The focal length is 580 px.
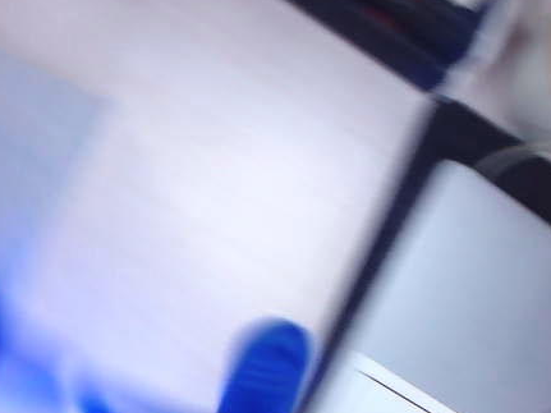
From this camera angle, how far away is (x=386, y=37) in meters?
0.35

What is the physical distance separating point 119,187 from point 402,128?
17.8cm

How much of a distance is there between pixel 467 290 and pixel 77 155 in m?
0.24

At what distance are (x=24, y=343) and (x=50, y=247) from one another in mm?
52

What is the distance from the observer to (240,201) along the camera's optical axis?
0.35m

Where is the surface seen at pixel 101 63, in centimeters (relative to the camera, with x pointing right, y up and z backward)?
(-9.5, 7.8, -33.0)

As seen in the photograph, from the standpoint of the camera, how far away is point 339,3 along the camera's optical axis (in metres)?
0.34

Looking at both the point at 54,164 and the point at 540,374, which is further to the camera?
the point at 540,374

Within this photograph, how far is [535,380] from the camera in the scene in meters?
0.36

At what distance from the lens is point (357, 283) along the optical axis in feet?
1.19

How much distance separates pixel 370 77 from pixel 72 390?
9.92 inches

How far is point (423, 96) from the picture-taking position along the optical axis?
37.6cm

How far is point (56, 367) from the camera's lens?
1.051 ft

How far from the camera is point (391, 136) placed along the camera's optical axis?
37.1 centimetres

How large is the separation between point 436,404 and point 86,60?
0.28 m

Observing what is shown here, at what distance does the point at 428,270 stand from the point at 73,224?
0.20m

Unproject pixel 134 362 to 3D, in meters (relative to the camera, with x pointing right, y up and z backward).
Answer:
(-0.078, -0.087, -0.330)

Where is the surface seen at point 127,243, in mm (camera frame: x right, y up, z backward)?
(-82, -21, -330)

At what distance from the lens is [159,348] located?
1.092ft

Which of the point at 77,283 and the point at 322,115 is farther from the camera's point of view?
the point at 322,115

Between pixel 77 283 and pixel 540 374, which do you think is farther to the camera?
pixel 540 374
